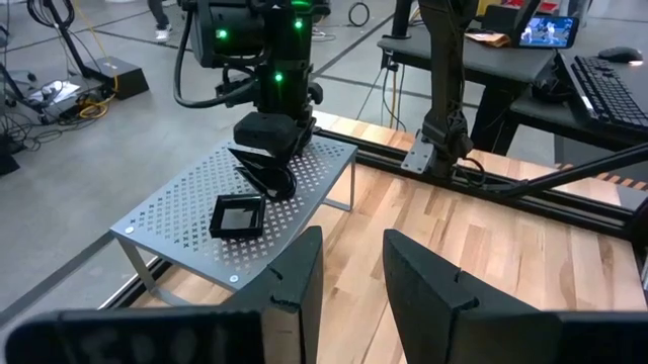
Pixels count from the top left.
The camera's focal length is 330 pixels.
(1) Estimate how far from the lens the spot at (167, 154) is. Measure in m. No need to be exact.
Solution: 2.26 m.
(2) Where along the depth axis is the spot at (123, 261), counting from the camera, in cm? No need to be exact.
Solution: 160 cm.
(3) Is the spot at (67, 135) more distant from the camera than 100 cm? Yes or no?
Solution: Yes.
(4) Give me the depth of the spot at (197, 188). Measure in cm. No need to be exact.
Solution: 49 cm.
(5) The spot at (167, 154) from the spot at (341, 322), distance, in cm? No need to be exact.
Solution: 214 cm.
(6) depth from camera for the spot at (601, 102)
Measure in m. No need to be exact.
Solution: 0.79 m.
